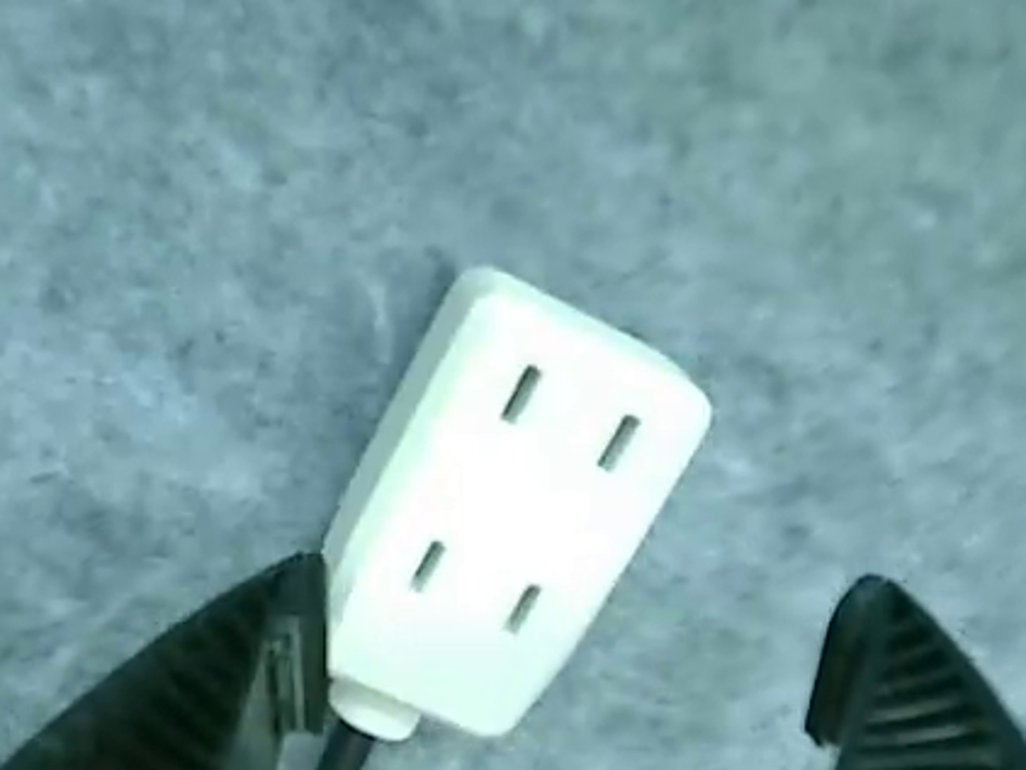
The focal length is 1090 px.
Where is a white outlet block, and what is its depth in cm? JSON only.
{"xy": [523, 496], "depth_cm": 11.9}
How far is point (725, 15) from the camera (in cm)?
13.0
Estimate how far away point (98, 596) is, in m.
0.14
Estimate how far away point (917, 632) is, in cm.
10.9
